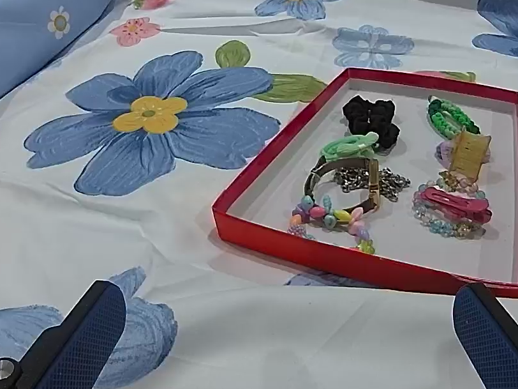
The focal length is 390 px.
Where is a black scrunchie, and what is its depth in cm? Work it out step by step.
Pixel: (365, 117)
Edge pixels: (346, 118), (397, 127)
Span in pixels = sqrt((397 - 346)^2 + (127 - 118)^2) = 52 px
Physical span ≈ 5.1 cm
Distance from the camera = focal length * physical span / span in pixels = 390 * 5.1 / 52 = 38.2 cm
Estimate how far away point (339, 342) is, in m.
0.166
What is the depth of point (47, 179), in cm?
31.9
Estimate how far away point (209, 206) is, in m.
0.298
